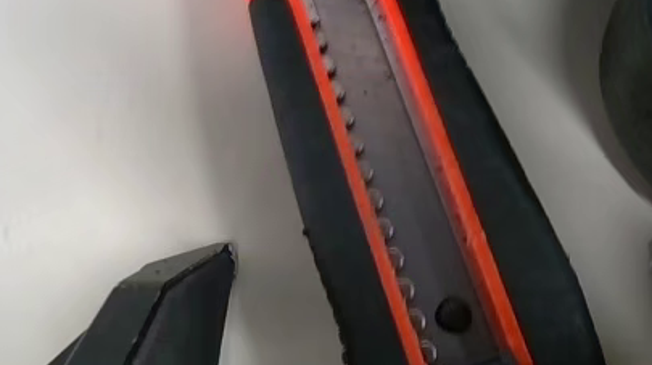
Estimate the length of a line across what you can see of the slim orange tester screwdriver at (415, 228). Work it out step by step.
True span ≈ 3.2 cm
Edges: (312, 251), (537, 201)
Span in pixels = sqrt((537 - 312)^2 + (251 - 201)^2) = 230 px
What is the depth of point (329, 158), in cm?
9.2
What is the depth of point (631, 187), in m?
0.106
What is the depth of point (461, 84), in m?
0.093
